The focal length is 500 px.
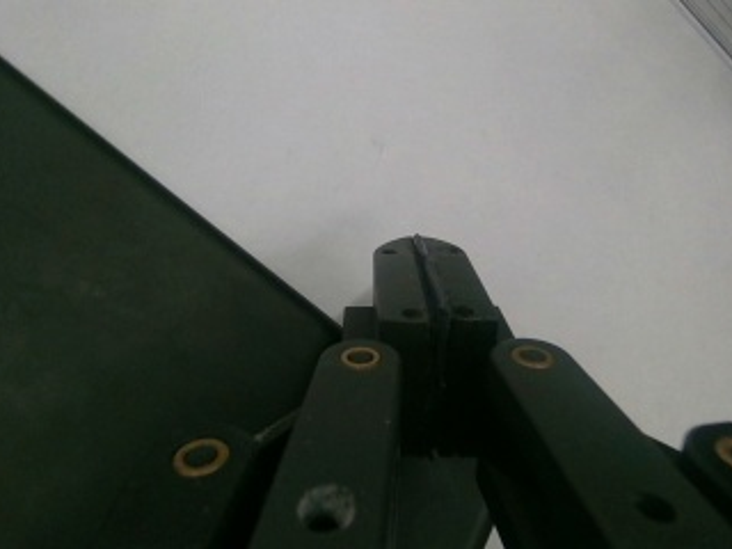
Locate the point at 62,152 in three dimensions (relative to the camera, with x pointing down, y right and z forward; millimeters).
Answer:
(-25, -62, 100)

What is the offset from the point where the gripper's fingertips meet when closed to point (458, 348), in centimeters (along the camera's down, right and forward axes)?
(1.0, 0.5, -3.3)

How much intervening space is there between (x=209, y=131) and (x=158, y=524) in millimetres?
90

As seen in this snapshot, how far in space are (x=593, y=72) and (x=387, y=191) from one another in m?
0.102

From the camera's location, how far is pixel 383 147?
5.21 inches

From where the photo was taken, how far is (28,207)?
0.083 meters

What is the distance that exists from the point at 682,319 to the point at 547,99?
0.082 m

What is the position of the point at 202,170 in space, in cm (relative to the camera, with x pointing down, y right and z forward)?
(-2.4, -3.7, 11.2)

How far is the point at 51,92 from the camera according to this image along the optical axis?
0.105 m

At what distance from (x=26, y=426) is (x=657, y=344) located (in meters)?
0.156

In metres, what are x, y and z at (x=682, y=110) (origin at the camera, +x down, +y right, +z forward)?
(-0.063, 0.121, 0.189)

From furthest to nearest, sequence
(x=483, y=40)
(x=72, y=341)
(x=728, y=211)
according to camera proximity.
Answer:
(x=728, y=211) → (x=483, y=40) → (x=72, y=341)

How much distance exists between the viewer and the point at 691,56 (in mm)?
203

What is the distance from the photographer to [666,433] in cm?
13.8

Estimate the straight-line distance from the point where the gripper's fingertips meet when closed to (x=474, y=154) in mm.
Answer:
53

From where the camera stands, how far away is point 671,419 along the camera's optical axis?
0.140 m

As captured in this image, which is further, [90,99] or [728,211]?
[728,211]

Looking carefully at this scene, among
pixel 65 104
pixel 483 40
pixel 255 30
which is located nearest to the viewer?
pixel 65 104

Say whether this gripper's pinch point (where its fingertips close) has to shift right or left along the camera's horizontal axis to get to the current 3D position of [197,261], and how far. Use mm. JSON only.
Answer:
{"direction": "left", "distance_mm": 40}

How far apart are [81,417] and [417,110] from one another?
111mm

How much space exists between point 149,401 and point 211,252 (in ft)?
0.093

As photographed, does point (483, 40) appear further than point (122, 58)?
Yes

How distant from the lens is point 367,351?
7.3cm

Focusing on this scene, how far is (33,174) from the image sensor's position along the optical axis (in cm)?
9.7

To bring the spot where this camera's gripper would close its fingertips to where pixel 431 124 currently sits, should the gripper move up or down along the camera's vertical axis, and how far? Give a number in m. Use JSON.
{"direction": "up", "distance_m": 0.044}

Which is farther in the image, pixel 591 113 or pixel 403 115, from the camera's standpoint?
pixel 591 113

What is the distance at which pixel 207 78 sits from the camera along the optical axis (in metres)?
0.120
